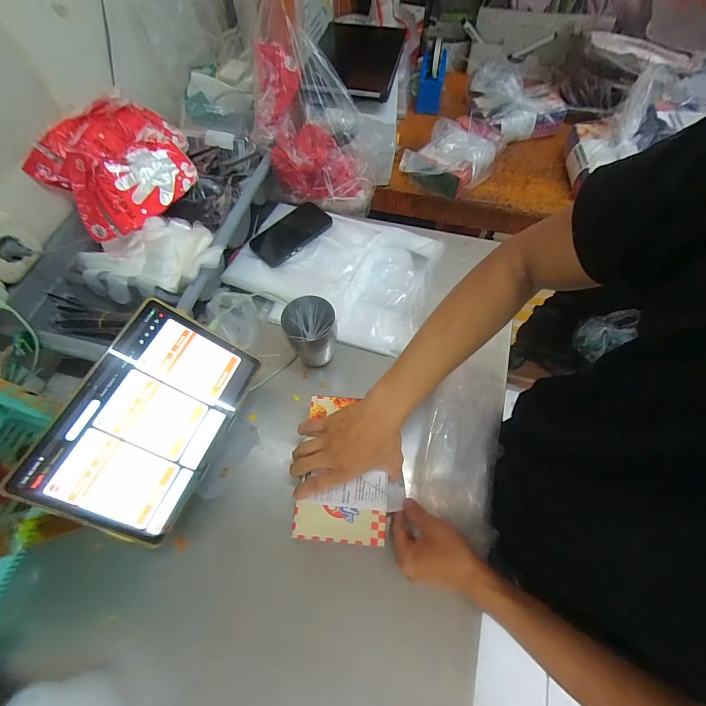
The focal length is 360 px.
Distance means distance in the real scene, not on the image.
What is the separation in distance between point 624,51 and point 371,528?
1.03 m

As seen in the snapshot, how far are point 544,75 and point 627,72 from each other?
192 millimetres

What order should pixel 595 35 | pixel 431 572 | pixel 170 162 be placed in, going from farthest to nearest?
pixel 595 35, pixel 170 162, pixel 431 572

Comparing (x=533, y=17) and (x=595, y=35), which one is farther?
(x=533, y=17)

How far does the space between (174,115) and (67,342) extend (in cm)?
52.3

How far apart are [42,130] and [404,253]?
24.91 inches

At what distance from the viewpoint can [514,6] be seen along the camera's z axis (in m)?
0.88

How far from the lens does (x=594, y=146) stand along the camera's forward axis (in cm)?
73.3

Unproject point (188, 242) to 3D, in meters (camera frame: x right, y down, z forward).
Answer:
(-0.279, -0.187, 0.615)

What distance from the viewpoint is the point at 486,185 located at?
0.78 metres

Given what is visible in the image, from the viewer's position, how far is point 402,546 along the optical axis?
1.348 feet

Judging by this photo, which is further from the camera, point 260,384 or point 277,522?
point 260,384

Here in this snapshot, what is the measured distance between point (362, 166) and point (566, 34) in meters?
0.65

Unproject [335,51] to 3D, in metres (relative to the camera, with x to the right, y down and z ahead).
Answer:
(-0.041, -0.682, 0.821)

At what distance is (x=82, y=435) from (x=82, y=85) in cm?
63.0

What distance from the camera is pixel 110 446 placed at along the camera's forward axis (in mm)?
417

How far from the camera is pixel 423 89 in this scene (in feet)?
2.85

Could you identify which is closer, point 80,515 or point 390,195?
point 80,515

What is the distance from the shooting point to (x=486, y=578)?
36.3 cm

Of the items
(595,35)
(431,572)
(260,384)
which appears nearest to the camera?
(431,572)

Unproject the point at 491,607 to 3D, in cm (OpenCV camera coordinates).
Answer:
(13.5, 24.9, 35.5)

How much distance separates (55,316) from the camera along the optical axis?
1.991 ft

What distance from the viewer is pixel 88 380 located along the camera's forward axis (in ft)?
1.38
